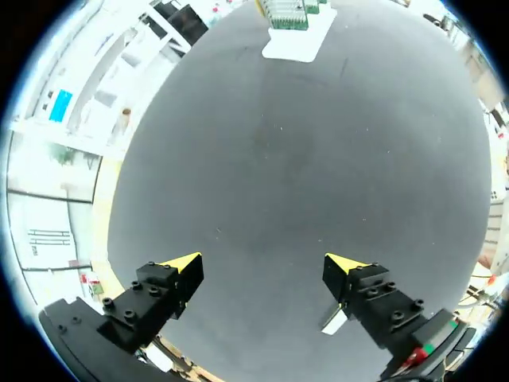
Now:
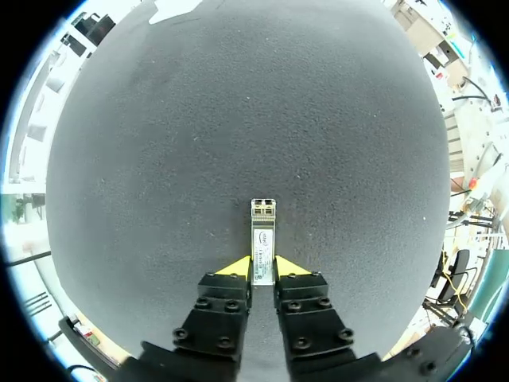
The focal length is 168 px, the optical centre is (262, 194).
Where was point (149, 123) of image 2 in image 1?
[280, 207]
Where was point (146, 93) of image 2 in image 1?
[277, 170]
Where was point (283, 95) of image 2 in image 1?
[385, 223]
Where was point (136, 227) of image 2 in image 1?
[250, 279]
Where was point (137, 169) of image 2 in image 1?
[264, 242]
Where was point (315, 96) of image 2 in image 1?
[403, 227]
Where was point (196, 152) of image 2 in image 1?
[318, 250]
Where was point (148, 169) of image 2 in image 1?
[275, 246]
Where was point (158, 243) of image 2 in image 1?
[266, 295]
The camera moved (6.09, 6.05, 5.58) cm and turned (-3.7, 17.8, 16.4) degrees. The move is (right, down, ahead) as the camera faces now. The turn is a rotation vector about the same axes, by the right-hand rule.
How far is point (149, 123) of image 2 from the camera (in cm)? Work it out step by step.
In image 1: (280, 207)
Lens distortion: too large to triangulate
Depth ≈ 10.3 cm
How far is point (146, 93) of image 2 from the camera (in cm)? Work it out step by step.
In image 1: (277, 170)
Lens distortion: too large to triangulate
Depth ≈ 10.3 cm
